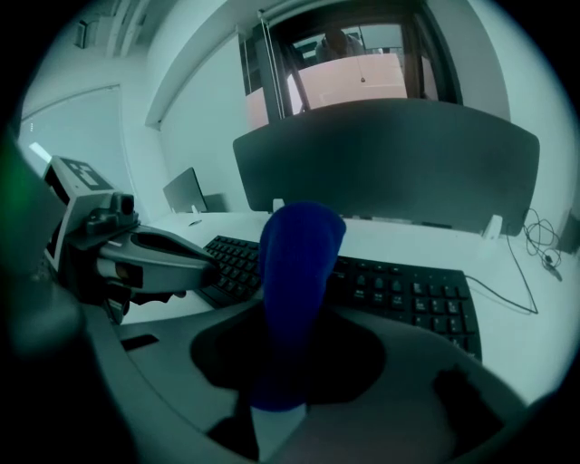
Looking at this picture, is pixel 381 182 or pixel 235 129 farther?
pixel 235 129

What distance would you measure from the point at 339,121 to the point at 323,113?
0.117 feet

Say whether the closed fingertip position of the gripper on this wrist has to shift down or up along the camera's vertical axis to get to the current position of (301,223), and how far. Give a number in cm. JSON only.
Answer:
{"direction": "up", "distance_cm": 5.9}

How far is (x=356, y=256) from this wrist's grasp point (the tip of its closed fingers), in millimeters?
160

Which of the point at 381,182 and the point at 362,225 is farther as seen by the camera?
the point at 362,225

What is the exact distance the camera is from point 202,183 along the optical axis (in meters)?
0.845

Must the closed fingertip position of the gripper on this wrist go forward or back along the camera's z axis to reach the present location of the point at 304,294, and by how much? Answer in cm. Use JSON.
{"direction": "back", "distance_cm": 3.2}

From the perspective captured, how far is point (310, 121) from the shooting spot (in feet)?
0.775

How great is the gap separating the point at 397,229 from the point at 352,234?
0.102 metres

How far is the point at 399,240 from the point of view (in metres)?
0.220

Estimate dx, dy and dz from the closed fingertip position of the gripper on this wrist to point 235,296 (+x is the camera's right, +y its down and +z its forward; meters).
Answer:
(-0.063, 0.027, 0.046)

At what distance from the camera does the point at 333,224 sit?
3.58 inches

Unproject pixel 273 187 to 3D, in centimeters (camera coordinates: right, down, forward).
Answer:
(-5.1, -12.7, 36.8)

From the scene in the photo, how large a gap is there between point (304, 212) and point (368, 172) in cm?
23.4

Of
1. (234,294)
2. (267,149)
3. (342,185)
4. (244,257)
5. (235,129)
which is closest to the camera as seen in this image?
(234,294)

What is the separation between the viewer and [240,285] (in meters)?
0.167

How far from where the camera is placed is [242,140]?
33.5 cm

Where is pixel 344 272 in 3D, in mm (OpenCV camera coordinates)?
(62, 47, 150)

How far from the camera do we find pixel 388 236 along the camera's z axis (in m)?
0.237

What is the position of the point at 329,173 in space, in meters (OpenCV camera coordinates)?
(0.082, -0.128, 0.277)

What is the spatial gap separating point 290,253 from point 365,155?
25.9 centimetres

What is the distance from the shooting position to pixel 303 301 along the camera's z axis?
74mm

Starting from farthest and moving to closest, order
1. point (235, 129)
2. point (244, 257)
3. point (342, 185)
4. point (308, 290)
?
point (235, 129)
point (342, 185)
point (244, 257)
point (308, 290)

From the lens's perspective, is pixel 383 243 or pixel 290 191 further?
pixel 290 191

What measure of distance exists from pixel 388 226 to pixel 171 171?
1678 millimetres

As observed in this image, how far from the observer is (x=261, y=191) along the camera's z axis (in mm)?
396

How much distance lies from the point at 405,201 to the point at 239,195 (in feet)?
2.426
